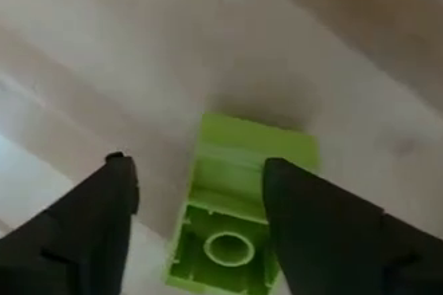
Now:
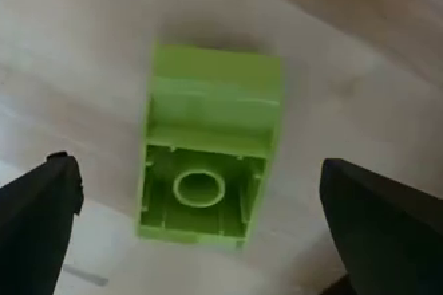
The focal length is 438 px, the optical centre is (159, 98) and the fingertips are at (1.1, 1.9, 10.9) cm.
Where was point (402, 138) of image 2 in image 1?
out of view
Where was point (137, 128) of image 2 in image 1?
[179, 150]
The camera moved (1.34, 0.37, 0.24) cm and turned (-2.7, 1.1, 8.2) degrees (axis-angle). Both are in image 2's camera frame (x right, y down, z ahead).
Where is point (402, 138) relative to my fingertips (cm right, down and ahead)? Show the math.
Match in image 1: out of view, so can't triangulate
Estimated depth ≈ 12.4 cm
Right of the camera = (x − centre x) × depth / focal length = (402 − 159) × 12.4 / 438 = 6.9 cm
Down from the camera = (y − centre y) × depth / focal length = (138 − 98) × 12.4 / 438 = 1.1 cm
From the fingertips = (right, down, depth) − fingertips = (6.9, 1.1, 12.4) − (1.1, 1.9, 10.9) = (5.8, -0.8, 1.5) cm
Would the fingertips close on that exact spot? no
